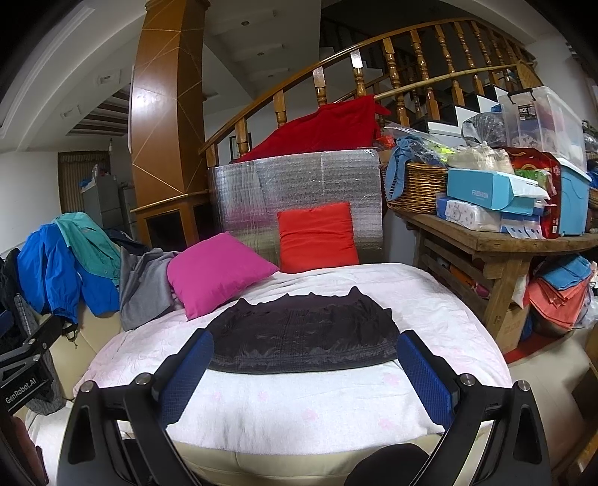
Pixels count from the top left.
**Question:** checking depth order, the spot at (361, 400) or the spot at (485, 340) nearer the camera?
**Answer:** The spot at (361, 400)

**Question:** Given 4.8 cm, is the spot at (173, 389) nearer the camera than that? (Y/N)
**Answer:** N

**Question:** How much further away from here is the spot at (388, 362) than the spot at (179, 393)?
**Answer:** Roughly 40.7 cm

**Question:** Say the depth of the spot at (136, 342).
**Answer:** Roughly 62.8 cm

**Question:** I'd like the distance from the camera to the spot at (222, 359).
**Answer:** Roughly 49.5 cm

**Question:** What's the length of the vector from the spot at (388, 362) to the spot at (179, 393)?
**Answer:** Roughly 51.3 cm

